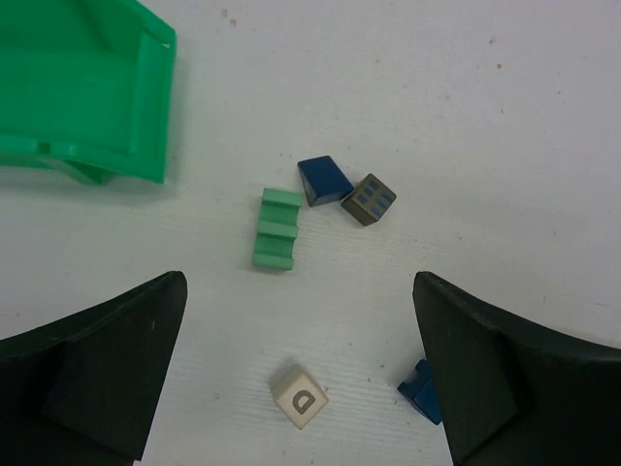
The tan block at 298,395 is the target; the vertical direction the blue block at 326,184 needs to travel in the image is down.
the on-screen vertical direction for getting the tan block at 298,395 to the grey patterned cube at 367,203 is up
From the camera's view, the hand is located, with respect to the blue block at 326,184, on the left.
